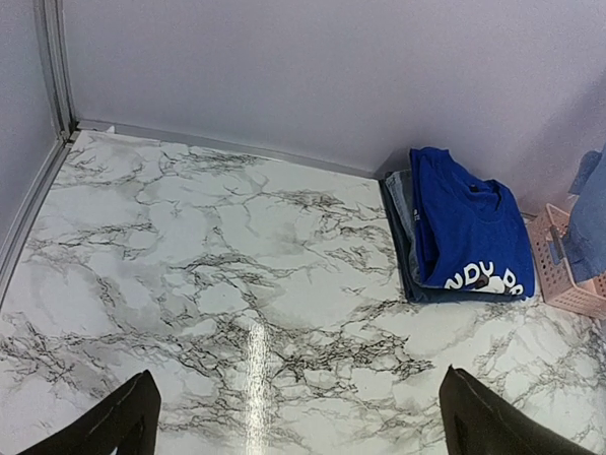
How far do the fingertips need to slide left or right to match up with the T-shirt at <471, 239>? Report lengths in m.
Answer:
0.248 m right.
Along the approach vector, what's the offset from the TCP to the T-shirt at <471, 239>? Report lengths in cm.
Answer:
33.2 cm.
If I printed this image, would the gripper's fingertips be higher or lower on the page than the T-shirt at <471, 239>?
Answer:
Lower.
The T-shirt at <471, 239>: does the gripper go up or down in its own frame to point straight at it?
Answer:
Down.
